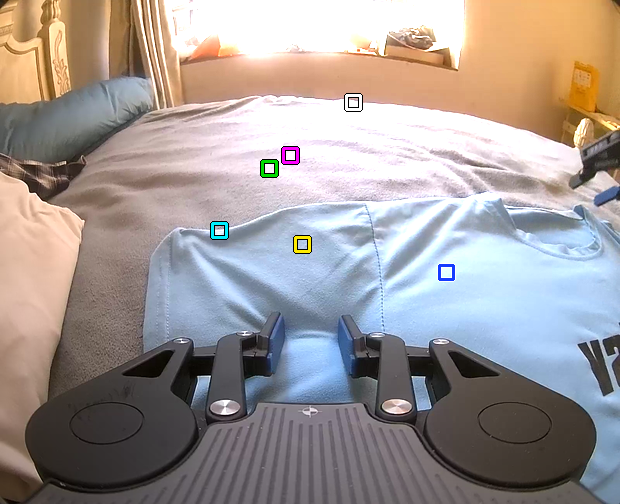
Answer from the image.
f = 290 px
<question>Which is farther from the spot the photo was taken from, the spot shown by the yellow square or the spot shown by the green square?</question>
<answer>the spot shown by the green square</answer>
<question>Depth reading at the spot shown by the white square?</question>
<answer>25.5 inches</answer>
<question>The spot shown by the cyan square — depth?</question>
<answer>8.5 inches</answer>
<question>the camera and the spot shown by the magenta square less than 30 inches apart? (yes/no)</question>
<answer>yes</answer>
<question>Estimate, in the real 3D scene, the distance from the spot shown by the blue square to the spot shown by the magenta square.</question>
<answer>9.6 inches</answer>
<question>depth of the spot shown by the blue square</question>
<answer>7.3 inches</answer>
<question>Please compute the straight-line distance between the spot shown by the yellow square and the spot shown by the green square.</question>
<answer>5.9 inches</answer>
